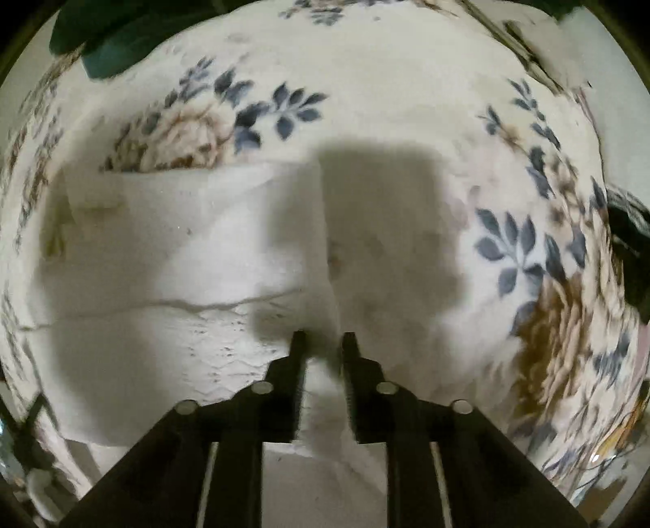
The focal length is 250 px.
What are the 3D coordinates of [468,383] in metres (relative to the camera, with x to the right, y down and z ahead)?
(0.127, 0.094, 0.176)

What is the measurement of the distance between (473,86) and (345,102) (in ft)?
0.542

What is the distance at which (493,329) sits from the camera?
0.588ft

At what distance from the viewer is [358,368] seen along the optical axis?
0.091 m

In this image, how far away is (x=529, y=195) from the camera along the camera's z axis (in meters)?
0.181

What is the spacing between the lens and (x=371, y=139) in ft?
0.624

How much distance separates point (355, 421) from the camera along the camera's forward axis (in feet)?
0.232

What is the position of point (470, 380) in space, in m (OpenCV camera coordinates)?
(0.129, 0.092, 0.176)

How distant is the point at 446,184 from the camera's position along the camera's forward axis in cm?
18.6

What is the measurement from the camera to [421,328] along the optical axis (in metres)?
0.181

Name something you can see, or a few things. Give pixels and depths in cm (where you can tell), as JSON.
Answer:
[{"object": "floral blanket", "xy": [386, 101], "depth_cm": 19.1}, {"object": "small white garment", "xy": [170, 260]}]

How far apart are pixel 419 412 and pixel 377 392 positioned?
1.6cm

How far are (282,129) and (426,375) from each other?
9.53 inches

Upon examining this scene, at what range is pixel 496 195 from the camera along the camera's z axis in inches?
7.24

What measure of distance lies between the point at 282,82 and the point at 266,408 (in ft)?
0.886
